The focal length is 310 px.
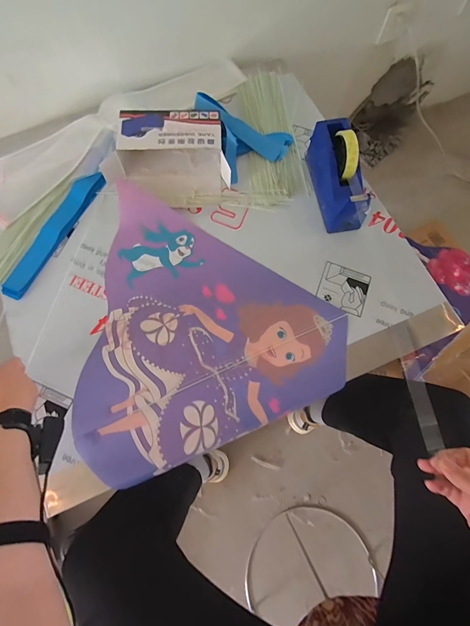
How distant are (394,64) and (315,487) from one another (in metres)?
1.336

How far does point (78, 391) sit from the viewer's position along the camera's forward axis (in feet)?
1.753

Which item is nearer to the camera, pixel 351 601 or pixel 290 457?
pixel 351 601

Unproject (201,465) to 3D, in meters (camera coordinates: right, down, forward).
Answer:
(-0.087, 0.400, 0.805)

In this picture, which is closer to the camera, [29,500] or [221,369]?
[29,500]

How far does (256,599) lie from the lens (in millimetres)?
814

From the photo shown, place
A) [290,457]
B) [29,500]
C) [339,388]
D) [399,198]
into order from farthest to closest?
[399,198]
[290,457]
[339,388]
[29,500]

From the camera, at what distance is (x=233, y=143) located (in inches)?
26.61

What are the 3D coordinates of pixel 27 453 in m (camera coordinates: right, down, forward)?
(-0.254, 0.171, 0.375)

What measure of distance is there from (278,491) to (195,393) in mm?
549

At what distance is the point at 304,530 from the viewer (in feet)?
2.762

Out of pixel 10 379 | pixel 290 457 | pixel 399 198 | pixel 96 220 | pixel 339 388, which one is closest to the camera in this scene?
pixel 10 379

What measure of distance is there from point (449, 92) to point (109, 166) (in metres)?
1.439

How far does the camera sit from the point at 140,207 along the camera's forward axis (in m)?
0.639

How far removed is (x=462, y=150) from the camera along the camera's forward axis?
117.0cm

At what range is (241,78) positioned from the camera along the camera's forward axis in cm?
74.5

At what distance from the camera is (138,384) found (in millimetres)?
541

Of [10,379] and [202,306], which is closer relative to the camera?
[10,379]

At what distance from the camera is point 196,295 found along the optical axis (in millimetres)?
594

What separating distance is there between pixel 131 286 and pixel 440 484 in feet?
1.877

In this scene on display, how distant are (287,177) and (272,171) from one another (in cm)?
3.4

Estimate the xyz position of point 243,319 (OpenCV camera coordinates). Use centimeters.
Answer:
(1.6, 1.3, 57.8)

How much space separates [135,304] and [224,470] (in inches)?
22.87
